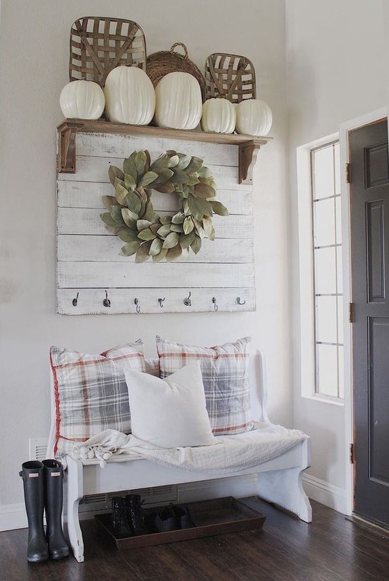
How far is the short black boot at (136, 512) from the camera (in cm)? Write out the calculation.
Endpoints: (131, 494), (139, 534)
Real size ≈ 20.6 cm
Apparent size = √((139 − 131)² + (534 − 494)²) = 41 px
Focal length ≈ 670 px
Distance from the camera = focal length × real size / apparent size = 670 × 20.6 / 41 = 336.6 cm
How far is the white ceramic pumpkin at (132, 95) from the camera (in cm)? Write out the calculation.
Endpoints: (130, 66), (131, 125)
Real size ≈ 31.1 cm
Apparent size = √((131 − 130)² + (125 − 66)²) = 59 px
Distance from the camera = focal length × real size / apparent size = 670 × 31.1 / 59 = 353.2 cm
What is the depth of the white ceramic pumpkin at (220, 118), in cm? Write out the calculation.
Endpoints: (218, 98), (218, 133)
Real size ≈ 20.2 cm
Apparent size = 133 − 98 = 35 px
Distance from the camera = focal length × real size / apparent size = 670 × 20.2 / 35 = 386.7 cm
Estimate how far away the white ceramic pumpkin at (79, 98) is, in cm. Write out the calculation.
Endpoints: (59, 100), (105, 100)
Real size ≈ 23.7 cm
Apparent size = 105 − 59 = 46 px
Distance from the camera = focal length × real size / apparent size = 670 × 23.7 / 46 = 345.2 cm
